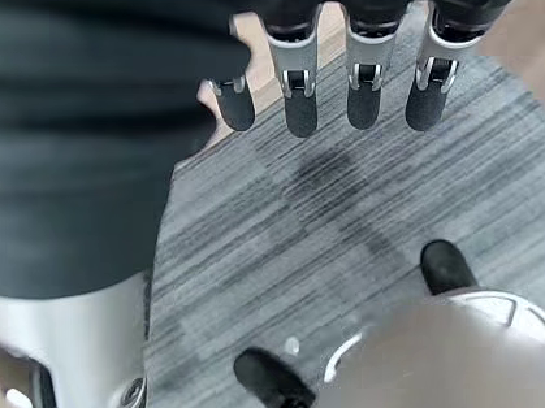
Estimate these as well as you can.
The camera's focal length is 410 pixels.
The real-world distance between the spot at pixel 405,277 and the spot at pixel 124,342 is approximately 58 centimetres.
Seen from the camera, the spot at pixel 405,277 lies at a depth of 60 centimetres.
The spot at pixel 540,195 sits 57 centimetres from the camera.
